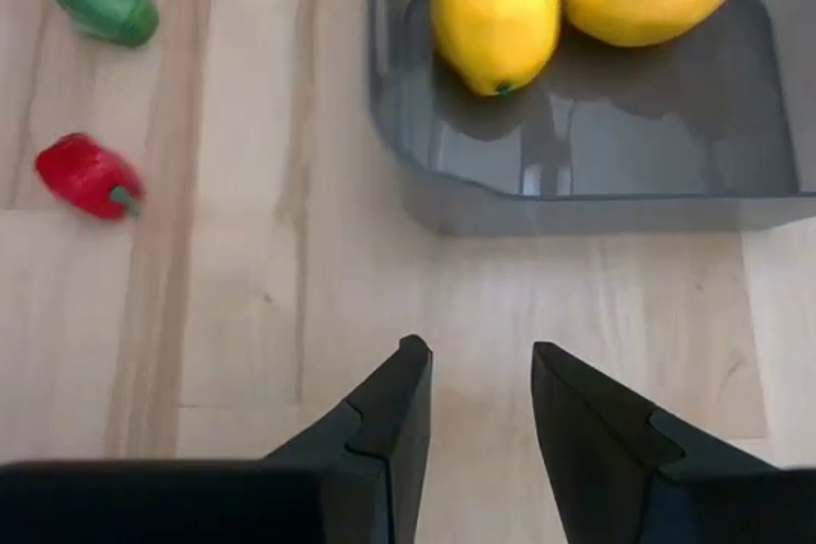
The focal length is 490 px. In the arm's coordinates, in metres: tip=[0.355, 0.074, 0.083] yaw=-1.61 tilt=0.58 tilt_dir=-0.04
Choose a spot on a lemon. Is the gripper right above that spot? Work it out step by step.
Lemon: pixel (496, 35)
Where the gripper would land: (468, 369)
Gap right in the picture ~ 0.008 m
Gap up in the picture ~ 0.118 m
Picture right, in the arm's axes = (cos(yaw), sin(yaw)) = (cos(-1.61), sin(-1.61)) = (-0.039, -0.999)
Picture up, in the arm's axes = (-sin(yaw), cos(yaw)) = (0.999, -0.039)
Move = gap right * picture right + gap up * picture up = 0.008 * (-0.039, -0.999) + 0.118 * (0.999, -0.039) = (0.118, -0.013) m
Goal = tip + move = (0.355, 0.074) + (0.118, -0.013) = (0.473, 0.061) m
Distance to move = sqrt(0.118**2 + (-0.013)**2) = 0.119 m
Lined up (within 0.02 m)? 0.119 >= 0.02, so no
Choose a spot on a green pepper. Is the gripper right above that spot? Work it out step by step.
Green pepper: pixel (121, 21)
Where the gripper would land: (468, 369)
Gap right in the picture ~ -0.146 m
Gap up in the picture ~ 0.141 m
Picture right, in the arm's axes = (cos(yaw), sin(yaw)) = (cos(-1.61), sin(-1.61)) = (-0.039, -0.999)
Picture up, in the arm's axes = (-sin(yaw), cos(yaw)) = (0.999, -0.039)
Move = gap right * picture right + gap up * picture up = -0.146 * (-0.039, -0.999) + 0.141 * (0.999, -0.039) = (0.147, 0.140) m
Goal = tip + move = (0.355, 0.074) + (0.147, 0.140) = (0.502, 0.214) m
Distance to move = sqrt(0.147**2 + 0.140**2) = 0.203 m
Lined up (within 0.02 m)? 0.203 >= 0.02, so no
